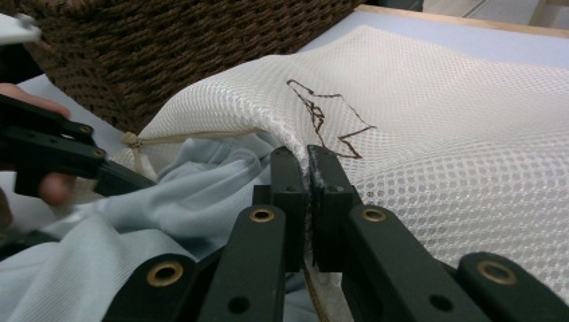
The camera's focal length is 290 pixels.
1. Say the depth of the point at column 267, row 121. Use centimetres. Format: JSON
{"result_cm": 12.6}
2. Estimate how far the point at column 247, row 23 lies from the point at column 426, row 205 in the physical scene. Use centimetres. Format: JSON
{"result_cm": 25.0}
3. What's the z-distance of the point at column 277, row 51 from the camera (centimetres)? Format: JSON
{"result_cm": 33.0}
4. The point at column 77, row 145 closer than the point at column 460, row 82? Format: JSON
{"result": true}
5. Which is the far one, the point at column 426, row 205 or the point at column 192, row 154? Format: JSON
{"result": "point at column 192, row 154"}
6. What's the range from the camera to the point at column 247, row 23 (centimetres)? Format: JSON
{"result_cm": 28.7}
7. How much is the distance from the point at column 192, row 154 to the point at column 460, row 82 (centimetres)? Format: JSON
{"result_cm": 24.0}
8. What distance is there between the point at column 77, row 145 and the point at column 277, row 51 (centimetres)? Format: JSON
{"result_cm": 22.5}
